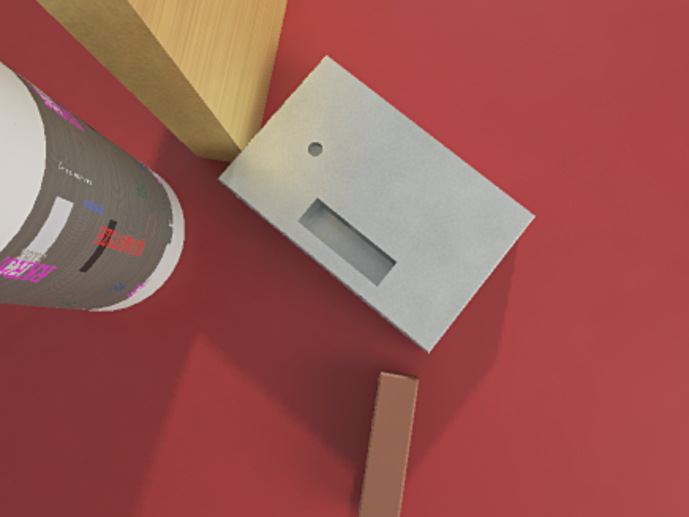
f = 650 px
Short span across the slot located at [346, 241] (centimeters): 1 centimeter
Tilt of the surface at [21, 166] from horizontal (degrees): 90°
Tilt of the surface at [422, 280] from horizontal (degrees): 0°
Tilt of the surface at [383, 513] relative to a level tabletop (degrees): 0°
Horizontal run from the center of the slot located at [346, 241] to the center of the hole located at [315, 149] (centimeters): 4 centimeters
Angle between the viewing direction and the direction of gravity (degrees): 7°
